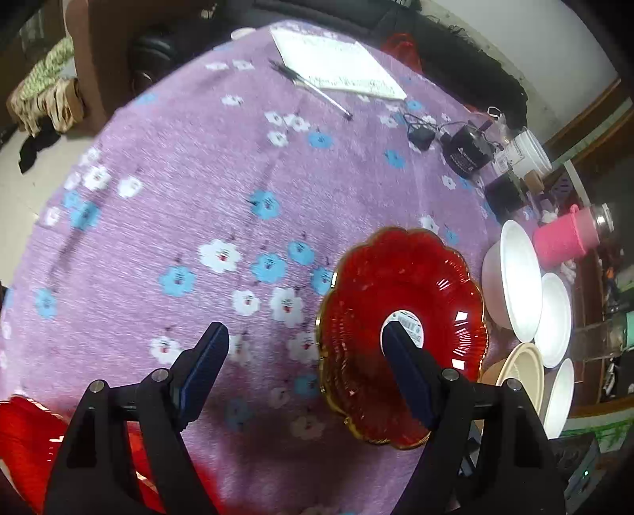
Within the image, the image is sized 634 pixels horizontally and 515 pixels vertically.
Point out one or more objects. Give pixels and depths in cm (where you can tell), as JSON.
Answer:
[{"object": "red scalloped glass plate", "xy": [404, 313]}, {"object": "black speaker", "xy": [468, 151], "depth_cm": 23.3}, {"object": "notebook", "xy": [337, 67], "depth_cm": 26.4}, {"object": "purple flowered tablecloth", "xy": [198, 178], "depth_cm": 16.2}]

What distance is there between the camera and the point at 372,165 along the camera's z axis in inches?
8.48

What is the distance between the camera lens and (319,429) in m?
0.132

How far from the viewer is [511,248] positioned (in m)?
0.207

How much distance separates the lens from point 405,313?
174 mm

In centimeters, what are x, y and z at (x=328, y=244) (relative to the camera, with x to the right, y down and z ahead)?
(1.7, -1.1, 17.5)

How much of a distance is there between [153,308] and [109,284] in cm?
3.8

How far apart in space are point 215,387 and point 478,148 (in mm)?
356

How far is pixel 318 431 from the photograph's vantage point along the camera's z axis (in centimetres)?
13.1

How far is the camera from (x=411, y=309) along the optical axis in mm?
176

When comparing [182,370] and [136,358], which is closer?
[182,370]

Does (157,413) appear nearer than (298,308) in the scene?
Yes

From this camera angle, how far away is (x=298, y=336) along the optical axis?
0.149 meters

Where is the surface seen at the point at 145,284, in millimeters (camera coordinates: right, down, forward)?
(-101, 16, 131)

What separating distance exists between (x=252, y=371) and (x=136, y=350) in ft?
0.244

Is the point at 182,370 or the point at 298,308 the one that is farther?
the point at 298,308

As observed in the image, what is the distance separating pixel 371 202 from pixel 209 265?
0.456 ft

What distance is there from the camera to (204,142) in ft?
0.563
